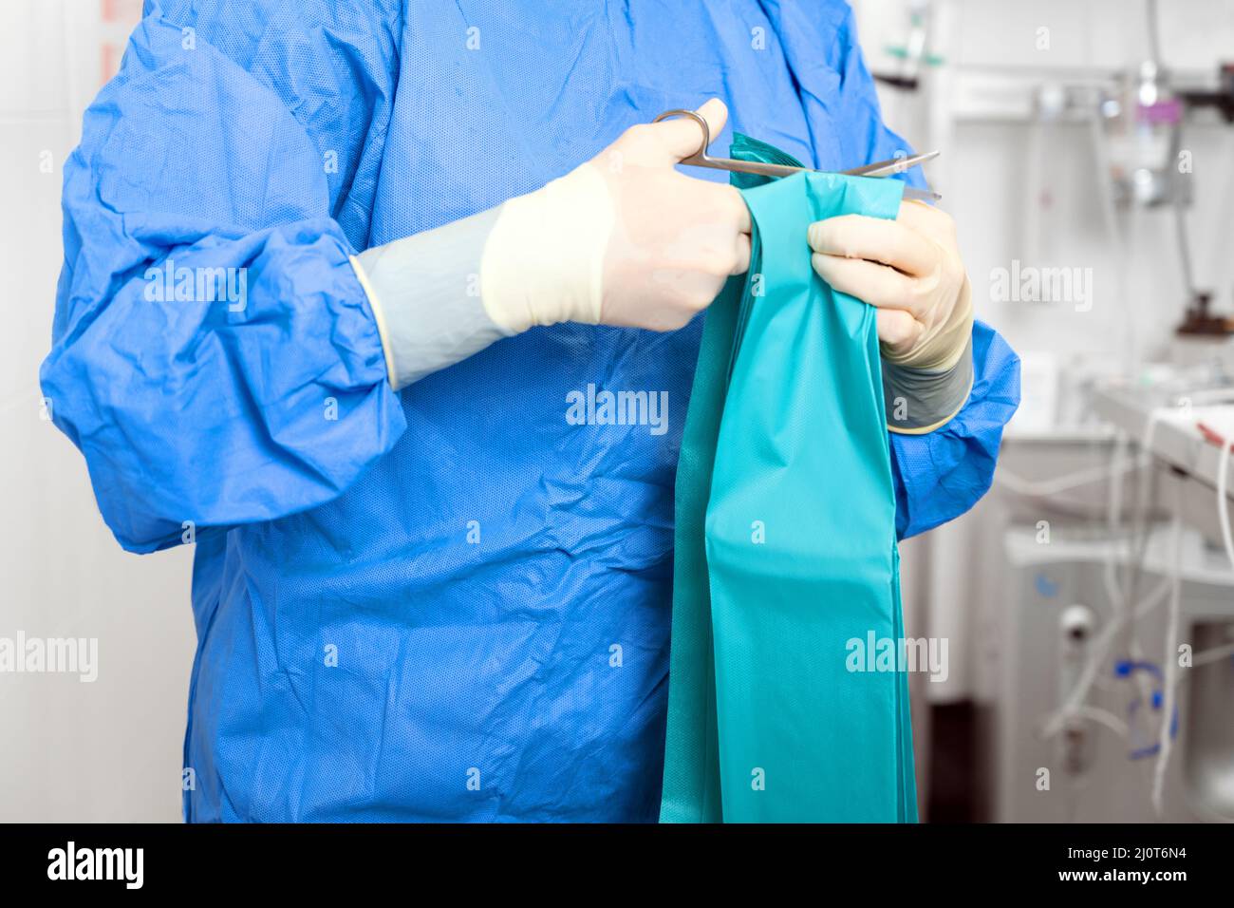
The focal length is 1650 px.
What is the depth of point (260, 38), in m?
0.94
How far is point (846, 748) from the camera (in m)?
0.98
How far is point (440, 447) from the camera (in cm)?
97.7
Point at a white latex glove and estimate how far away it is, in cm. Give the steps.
Location: (618, 237)
Edge pixels: (482, 294), (735, 190)
Size in pixels = √((735 − 482)² + (294 − 190)²) = 274 px
Actual size ≈ 15.5 cm
Distance from the camera = focal length × actual size / size in pixels = 1650 × 15.5 / 274 = 93.3 cm
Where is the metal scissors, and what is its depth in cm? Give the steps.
Location: (788, 169)
Edge pixels: (654, 122), (941, 197)
Size in pixels = √((941 − 654)² + (197 − 122)²) = 297 px
Actual size ≈ 17.6 cm
Distance from the camera = focal length × actual size / size in pixels = 1650 × 17.6 / 297 = 97.8 cm
